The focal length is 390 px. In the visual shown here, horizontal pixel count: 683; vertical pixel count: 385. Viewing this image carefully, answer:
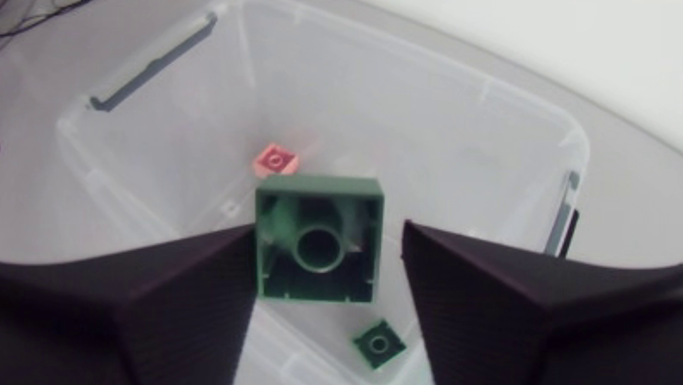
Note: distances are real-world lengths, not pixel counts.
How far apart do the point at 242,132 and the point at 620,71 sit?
1.498ft

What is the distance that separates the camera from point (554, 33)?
0.415 meters

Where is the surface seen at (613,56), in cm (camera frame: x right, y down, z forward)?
(34.0, -15.4, 38.1)

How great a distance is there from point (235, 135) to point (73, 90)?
0.349 metres

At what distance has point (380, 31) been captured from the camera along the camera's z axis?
20.52 inches

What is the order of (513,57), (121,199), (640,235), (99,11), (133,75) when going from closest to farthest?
1. (121,199)
2. (133,75)
3. (640,235)
4. (513,57)
5. (99,11)

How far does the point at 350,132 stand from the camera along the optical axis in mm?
311

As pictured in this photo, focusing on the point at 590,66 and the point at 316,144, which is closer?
the point at 316,144

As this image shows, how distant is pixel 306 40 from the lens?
10.46 inches

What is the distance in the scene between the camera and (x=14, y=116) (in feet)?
1.518

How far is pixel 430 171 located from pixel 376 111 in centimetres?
6.0

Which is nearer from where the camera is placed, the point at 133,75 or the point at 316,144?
the point at 133,75

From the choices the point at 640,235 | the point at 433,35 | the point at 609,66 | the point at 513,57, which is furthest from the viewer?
the point at 433,35

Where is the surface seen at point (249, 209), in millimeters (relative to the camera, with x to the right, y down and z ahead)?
(-88, 18, 372)

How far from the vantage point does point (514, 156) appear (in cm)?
22.6

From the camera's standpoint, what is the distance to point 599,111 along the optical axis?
16.72 inches

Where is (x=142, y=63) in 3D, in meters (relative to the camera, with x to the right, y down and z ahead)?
(-0.145, -0.089, 0.246)

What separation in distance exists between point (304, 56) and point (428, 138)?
110 mm

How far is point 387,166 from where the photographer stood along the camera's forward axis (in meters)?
0.315

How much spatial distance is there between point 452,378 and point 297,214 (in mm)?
67

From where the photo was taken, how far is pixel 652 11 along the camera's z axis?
30.3 cm

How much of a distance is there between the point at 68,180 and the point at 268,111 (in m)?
0.275

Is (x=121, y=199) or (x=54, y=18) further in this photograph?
(x=54, y=18)
